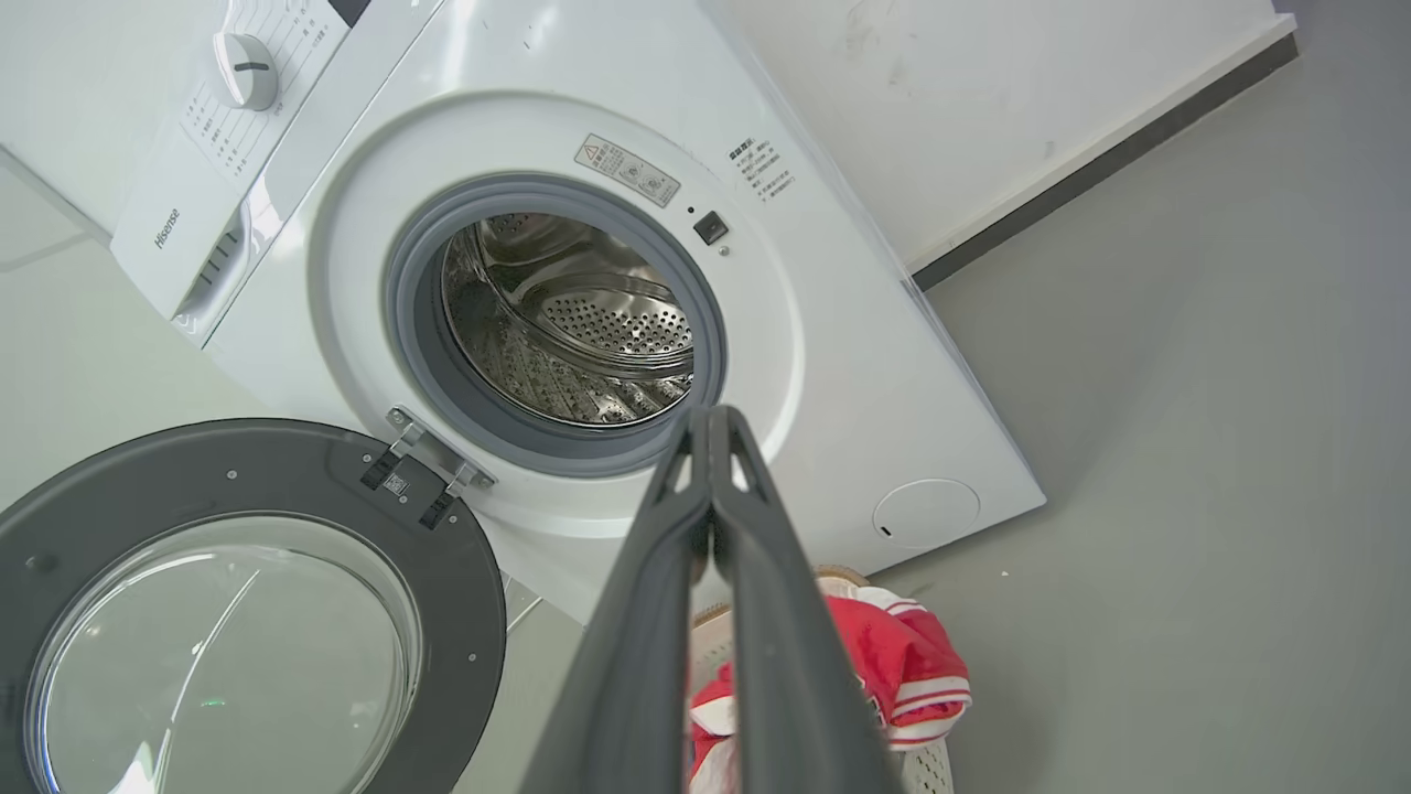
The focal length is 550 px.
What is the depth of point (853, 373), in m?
0.503
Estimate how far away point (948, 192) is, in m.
0.980
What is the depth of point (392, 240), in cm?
49.3
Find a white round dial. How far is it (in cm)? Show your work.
Location: (247, 81)
Endpoints: (215, 69), (276, 73)
Size in pixels = √((276 - 215)² + (73 - 69)²) = 61 px
Physical size ≈ 4.6 cm
Distance from the camera = focal length × physical size / size in pixels = 550 × 4.6 / 61 = 41.5 cm
